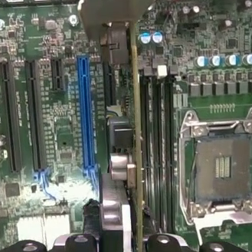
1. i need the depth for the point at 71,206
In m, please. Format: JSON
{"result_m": 0.257}
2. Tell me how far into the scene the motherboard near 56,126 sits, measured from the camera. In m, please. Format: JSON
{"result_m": 0.245}
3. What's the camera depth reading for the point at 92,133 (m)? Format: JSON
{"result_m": 0.247}
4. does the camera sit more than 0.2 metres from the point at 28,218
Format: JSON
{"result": true}
